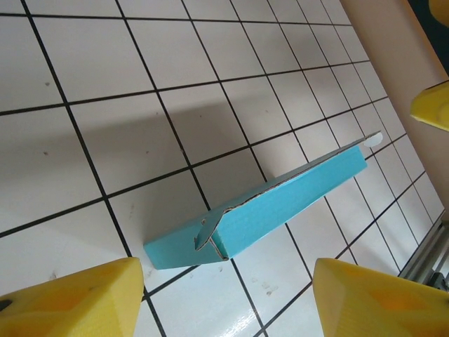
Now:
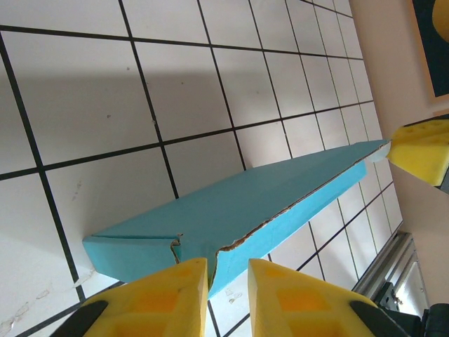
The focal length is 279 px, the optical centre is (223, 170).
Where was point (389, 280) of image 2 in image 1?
[437, 271]
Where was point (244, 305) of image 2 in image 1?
[281, 297]
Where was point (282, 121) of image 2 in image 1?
[294, 132]
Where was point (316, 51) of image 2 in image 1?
[318, 64]
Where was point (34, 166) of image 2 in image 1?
[100, 195]
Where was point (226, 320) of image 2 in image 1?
[266, 311]
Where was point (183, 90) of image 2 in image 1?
[202, 121]
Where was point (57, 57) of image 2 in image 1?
[106, 116]
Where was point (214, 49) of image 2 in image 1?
[223, 83]
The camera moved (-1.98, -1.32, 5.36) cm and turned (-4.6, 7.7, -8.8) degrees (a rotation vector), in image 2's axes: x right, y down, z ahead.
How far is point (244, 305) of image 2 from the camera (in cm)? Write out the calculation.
In image 1: (281, 297)
Lens distortion: small
Corrected for the turn = (281, 297) rotated by (4.6, -7.7, 8.8) degrees = (224, 274)
Parallax in y = 274 - 305 = -31 px
Pixels from centre = 274 - 170 = 104 px
Depth = (focal length * move down - pixels from centre * move ahead) / parallax = (279 * (-1.32) - 104 * 5.36) / (-31) = (-368.28 - 557.44) / (-31) = -925.72 / (-31) = 29.9 cm
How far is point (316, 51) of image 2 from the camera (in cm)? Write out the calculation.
In image 1: (318, 64)
Lens distortion: small
Corrected for the turn = (318, 64) rotated by (4.6, -7.7, 8.8) degrees = (297, 55)
Parallax in x = 297 - 316 = -19 px
Pixels from centre = 297 - 223 = 74 px
Depth = (focal length * move right - pixels from centre * move ahead) / parallax = (279 * (-1.98) - 74 * 5.36) / (-19) = (-552.42 - 396.64) / (-19) = -949.06 / (-19) = 50.0 cm
